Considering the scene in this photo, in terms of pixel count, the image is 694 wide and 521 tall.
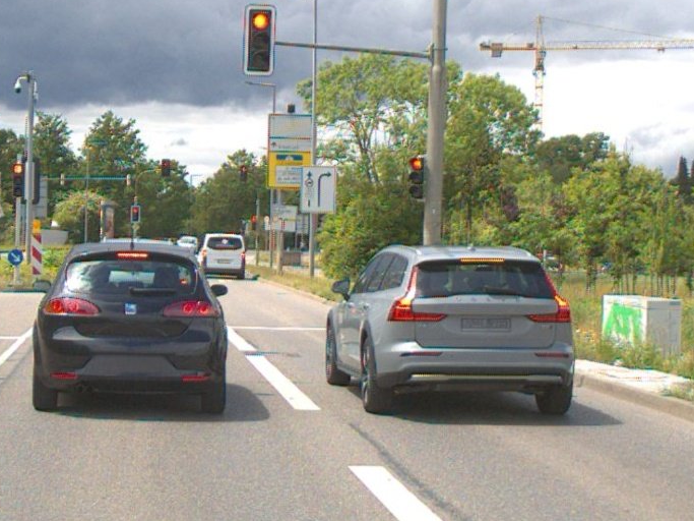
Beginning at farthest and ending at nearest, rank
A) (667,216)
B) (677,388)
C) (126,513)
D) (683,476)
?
(667,216), (677,388), (683,476), (126,513)

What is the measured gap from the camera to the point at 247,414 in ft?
48.2

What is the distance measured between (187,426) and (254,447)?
1223 mm

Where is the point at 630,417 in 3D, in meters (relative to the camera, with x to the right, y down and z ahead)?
(2.50, 1.33, 14.97)

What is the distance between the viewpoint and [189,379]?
1362 cm

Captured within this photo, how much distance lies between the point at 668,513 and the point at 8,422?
5.84 m

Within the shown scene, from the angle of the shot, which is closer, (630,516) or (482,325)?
(630,516)

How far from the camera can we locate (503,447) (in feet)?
41.9

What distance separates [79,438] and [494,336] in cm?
380

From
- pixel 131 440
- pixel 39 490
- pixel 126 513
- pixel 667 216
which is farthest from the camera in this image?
pixel 667 216

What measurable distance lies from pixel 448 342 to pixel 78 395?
3211 mm

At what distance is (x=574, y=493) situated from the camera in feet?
34.5

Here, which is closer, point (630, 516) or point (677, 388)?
point (630, 516)

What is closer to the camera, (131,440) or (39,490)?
(39,490)

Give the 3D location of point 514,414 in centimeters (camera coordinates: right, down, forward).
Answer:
(150, 133, 1512)

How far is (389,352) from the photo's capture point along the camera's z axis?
1445 cm

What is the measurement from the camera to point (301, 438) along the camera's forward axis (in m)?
13.0

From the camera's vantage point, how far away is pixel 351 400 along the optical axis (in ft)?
52.9

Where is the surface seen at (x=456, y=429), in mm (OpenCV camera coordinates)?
(907, 1348, 13893)

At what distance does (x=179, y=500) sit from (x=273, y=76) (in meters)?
24.9

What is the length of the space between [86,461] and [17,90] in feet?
134

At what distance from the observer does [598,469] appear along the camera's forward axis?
37.6 feet

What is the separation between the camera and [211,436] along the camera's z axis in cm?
1294
